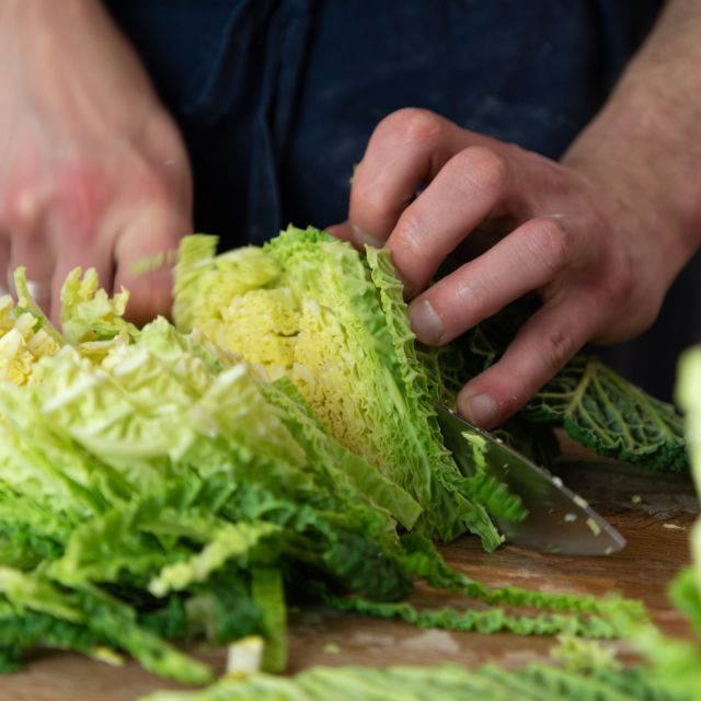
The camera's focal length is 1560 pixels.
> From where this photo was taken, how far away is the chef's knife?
Measured from the camera, the chef's knife is 0.517 meters away.
